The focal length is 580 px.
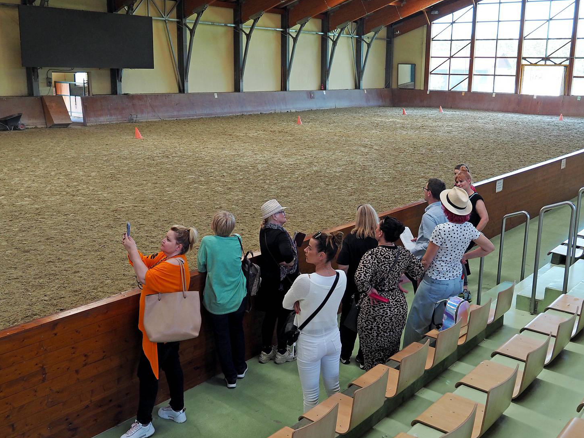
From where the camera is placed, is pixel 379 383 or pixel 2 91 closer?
pixel 379 383

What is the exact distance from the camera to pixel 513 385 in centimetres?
300

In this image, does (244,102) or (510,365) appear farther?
(244,102)

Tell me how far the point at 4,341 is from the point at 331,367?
1.80 metres

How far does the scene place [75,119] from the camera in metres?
15.2

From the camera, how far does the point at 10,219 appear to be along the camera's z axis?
641 centimetres

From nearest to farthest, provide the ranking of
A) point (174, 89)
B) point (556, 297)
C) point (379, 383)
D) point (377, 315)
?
point (379, 383)
point (377, 315)
point (556, 297)
point (174, 89)

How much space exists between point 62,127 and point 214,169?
22.9 feet

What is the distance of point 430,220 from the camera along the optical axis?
15.1 feet

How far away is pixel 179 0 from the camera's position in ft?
59.6

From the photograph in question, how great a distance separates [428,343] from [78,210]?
466 cm

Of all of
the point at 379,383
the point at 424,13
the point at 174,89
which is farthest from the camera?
the point at 424,13

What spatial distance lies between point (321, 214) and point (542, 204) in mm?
4387

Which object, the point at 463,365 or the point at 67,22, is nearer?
the point at 463,365

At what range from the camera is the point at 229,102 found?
19.5 meters

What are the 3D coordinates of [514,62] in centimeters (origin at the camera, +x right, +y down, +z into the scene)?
(922, -648, 2348)

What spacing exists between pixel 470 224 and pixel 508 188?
4411 millimetres

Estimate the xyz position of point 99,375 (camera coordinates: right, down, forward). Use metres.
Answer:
(-1.15, 0.93, 3.59)

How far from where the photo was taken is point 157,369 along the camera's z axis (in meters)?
3.60

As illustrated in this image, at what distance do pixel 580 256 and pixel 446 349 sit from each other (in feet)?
9.99

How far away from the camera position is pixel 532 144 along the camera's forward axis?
12.9 metres

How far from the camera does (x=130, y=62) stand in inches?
656

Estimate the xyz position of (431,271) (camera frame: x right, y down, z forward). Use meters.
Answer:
(0.98, 0.37, 4.02)
